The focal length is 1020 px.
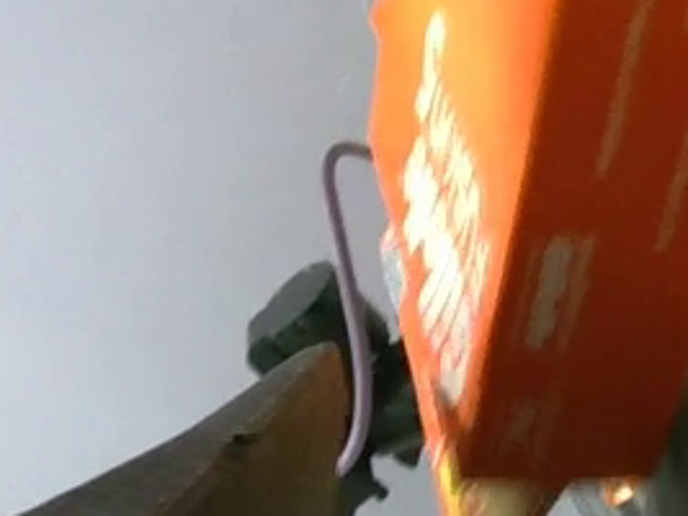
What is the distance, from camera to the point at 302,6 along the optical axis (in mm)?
864

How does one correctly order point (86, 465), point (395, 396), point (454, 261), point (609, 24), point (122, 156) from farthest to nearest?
1. point (86, 465)
2. point (122, 156)
3. point (395, 396)
4. point (454, 261)
5. point (609, 24)

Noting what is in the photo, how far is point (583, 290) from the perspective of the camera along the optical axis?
0.102 metres

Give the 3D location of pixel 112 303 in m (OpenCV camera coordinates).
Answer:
(-0.196, 0.039, 0.923)

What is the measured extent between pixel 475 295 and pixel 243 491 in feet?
0.109

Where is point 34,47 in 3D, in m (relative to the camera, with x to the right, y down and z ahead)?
(-0.245, -0.170, 0.866)

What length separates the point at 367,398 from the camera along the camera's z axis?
1.864ft

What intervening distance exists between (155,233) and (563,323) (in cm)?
82.4

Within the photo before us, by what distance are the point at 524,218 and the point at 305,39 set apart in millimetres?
794

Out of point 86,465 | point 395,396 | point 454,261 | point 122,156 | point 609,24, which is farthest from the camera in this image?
point 86,465

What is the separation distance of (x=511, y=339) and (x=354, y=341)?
17.82 inches

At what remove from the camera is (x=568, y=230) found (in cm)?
9.9

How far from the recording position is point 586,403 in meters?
0.109

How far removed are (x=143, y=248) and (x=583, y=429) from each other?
32.45 inches

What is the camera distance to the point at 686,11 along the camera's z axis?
0.088 m

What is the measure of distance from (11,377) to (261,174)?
0.279 m

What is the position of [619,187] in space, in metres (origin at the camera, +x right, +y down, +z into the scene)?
(0.027, -0.007, 0.097)

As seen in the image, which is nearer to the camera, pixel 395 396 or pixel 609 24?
pixel 609 24

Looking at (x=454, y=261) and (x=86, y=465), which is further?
(x=86, y=465)

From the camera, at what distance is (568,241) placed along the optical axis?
0.100 metres

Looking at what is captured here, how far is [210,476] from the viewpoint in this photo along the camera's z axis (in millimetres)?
98

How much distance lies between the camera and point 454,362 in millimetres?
122
